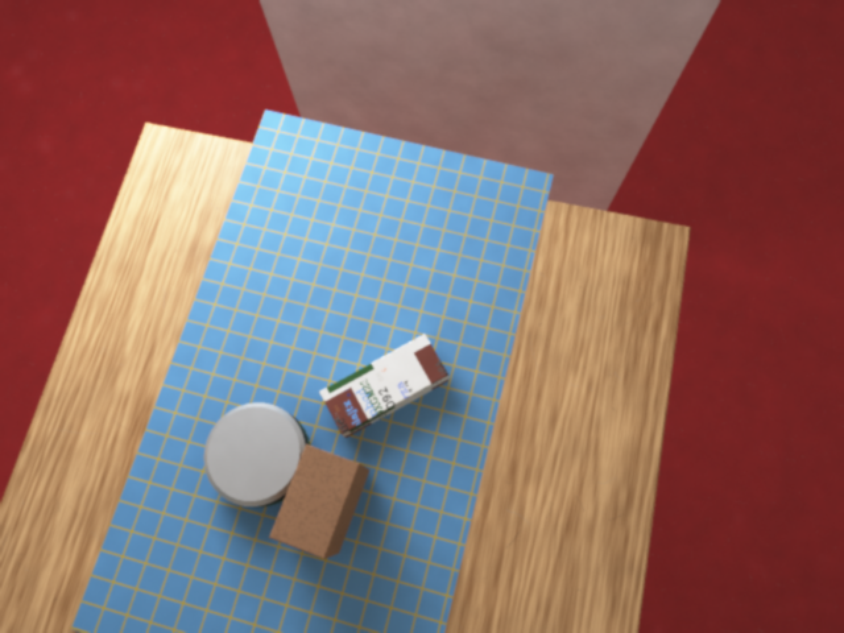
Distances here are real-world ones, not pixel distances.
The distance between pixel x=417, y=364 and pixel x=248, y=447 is 0.156 m.
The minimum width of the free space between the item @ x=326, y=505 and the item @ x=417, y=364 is 0.018 m.
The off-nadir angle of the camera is 16 deg.
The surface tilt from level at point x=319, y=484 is 0 deg.
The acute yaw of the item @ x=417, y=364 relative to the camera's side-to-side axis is 29 deg.
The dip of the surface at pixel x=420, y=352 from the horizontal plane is 0 deg.
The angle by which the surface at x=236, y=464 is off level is 0 deg.
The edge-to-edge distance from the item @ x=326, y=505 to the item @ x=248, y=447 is 0.005 m.
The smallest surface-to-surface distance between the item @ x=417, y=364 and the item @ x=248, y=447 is 0.028 m.
